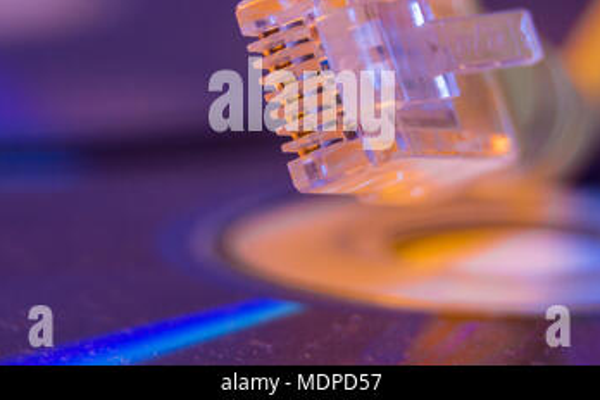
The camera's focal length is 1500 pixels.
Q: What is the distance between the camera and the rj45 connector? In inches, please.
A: 3.5 in or so.
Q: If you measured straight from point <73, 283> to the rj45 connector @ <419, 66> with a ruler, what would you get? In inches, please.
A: About 1.2 in, straight-line.
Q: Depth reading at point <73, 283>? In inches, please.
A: I'd say 4.1 in.
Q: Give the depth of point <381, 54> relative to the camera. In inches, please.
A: Maybe 3.5 in.
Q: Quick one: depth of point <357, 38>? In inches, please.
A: Somewhere near 3.5 in.
